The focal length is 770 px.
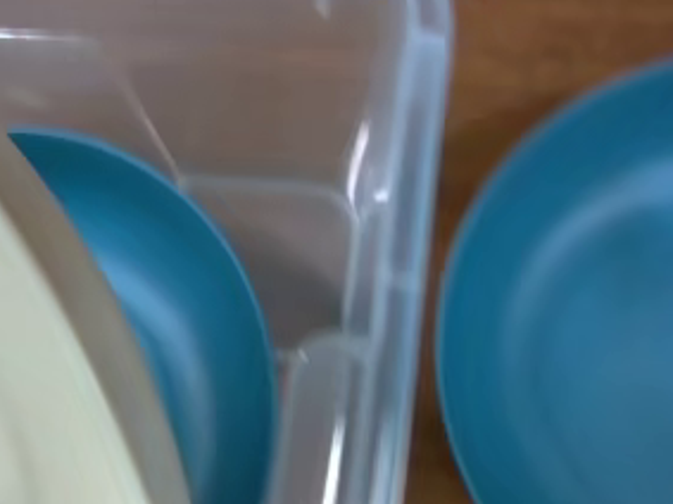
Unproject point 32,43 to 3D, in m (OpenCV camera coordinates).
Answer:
(-0.098, -0.067, 0.241)

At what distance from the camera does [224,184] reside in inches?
12.67

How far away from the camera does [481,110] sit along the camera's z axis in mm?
334

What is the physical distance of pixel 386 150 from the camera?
18.9 centimetres

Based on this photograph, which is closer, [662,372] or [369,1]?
[369,1]

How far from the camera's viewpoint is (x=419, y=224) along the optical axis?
18.0cm

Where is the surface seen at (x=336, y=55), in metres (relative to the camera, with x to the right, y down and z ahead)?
(-0.001, -0.056, 0.230)

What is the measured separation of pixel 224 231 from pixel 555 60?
0.152 metres

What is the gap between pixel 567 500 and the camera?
0.285 meters

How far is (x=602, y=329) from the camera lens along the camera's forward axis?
30.5cm

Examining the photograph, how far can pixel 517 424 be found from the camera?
292mm

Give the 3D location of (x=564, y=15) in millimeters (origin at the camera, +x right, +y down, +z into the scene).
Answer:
(92, -97, 346)

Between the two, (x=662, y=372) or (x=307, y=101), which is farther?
(x=662, y=372)

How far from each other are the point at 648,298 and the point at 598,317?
0.77 inches

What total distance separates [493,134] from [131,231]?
0.495ft

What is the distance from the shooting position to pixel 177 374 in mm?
292

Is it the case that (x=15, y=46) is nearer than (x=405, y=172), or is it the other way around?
(x=405, y=172)

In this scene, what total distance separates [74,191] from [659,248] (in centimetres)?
22.1

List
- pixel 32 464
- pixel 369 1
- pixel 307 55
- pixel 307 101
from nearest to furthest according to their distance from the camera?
pixel 32 464
pixel 369 1
pixel 307 55
pixel 307 101

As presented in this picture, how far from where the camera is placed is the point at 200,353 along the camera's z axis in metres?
0.289

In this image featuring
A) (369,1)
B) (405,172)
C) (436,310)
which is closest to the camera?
(405,172)

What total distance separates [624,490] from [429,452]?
0.223 ft

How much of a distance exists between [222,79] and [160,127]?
0.148ft
